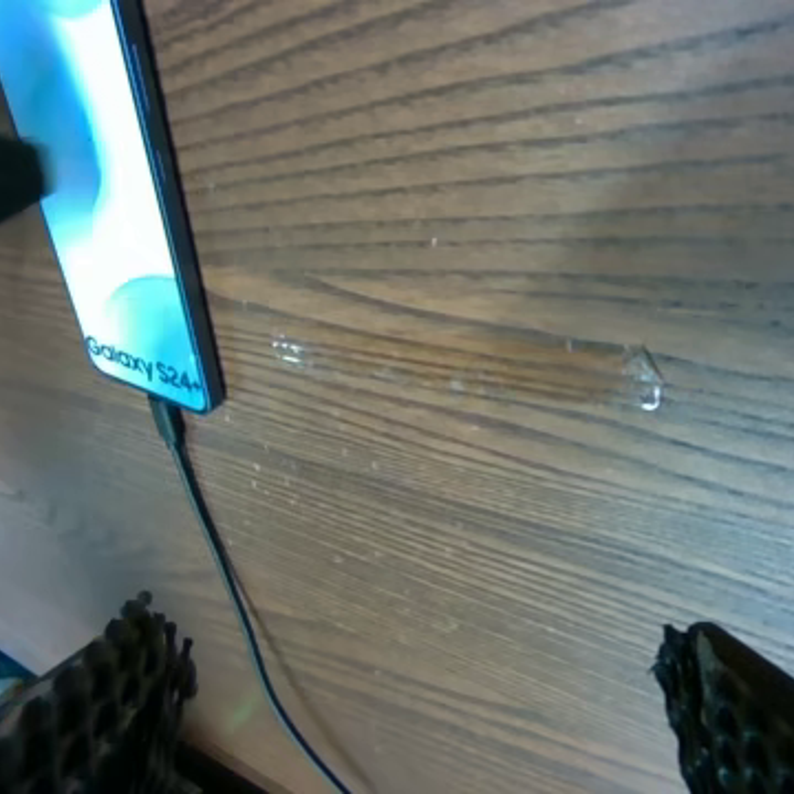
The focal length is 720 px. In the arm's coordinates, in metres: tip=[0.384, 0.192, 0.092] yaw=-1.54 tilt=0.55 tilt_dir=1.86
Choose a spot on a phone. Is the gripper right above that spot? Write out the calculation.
Phone: pixel (71, 45)
Going straight down, the gripper lands at: (661, 346)
Gap right in the image ≈ -0.185 m
Gap up in the image ≈ 0.054 m
Image right, in the arm's axes = (cos(yaw), sin(yaw)) = (cos(-1.54), sin(-1.54)) = (0.031, -1.000)
Image up, in the arm's axes = (-sin(yaw), cos(yaw)) = (1.000, 0.031)
Move = gap right × image right + gap up × image up = -0.185 × (0.031, -1.000) + 0.054 × (1.000, 0.031) = (0.048, 0.187) m
New position = tip + move = (0.384, 0.192) + (0.048, 0.187) = (0.432, 0.379) m
Distance to move = √(0.048² + 0.187²) = 0.193 m
Lined up (within 0.02 m)? 0.193 ≥ 0.02, so no
